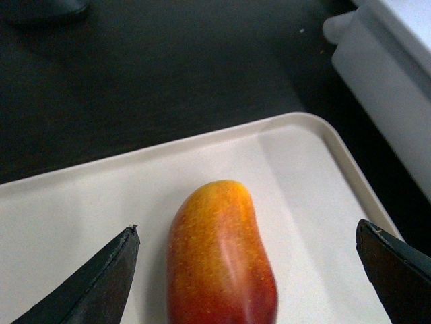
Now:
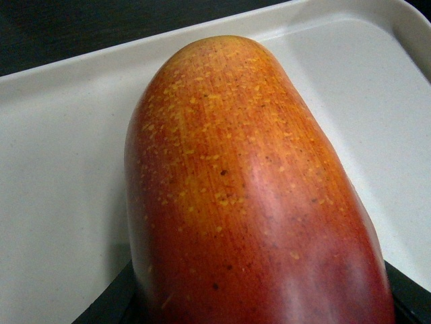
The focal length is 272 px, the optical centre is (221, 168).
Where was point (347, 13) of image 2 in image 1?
[295, 125]
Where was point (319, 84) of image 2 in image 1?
[276, 169]
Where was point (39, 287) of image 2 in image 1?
hidden
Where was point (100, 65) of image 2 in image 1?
[149, 152]
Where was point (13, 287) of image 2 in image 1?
hidden
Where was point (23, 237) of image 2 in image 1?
hidden
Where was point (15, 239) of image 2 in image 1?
hidden
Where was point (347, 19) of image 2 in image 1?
[295, 129]
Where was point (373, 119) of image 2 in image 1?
[305, 192]
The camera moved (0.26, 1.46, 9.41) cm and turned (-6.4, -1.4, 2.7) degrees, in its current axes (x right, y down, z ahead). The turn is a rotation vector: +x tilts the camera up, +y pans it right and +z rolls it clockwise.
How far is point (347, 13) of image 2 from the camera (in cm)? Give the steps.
Match in image 1: (295, 125)
Lens distortion: small
Corrected for the turn = (295, 125) rotated by (6.4, 1.4, -2.7) degrees = (301, 89)
Shift in y = 89 - 13 = 76 px
Pixels from centre = 89 - 168 = -79 px
Depth = (focal length * move down - pixels from centre * move ahead) / shift = (272 * 1.46 - (-79) * 9.41) / 76 = (397.12 - (-743.39)) / 76 = 1140.51 / 76 = 15.0 cm
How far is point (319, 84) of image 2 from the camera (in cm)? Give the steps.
Match in image 1: (276, 169)
Lens distortion: small
Corrected for the turn = (276, 169) rotated by (6.4, 1.4, -2.7) degrees = (283, 136)
Shift in y = 136 - 84 = 52 px
Pixels from centre = 136 - 168 = -32 px
Depth = (focal length * move down - pixels from centre * move ahead) / shift = (272 * 1.46 - (-32) * 9.41) / 52 = (397.12 - (-301.12)) / 52 = 698.24 / 52 = 13.4 cm
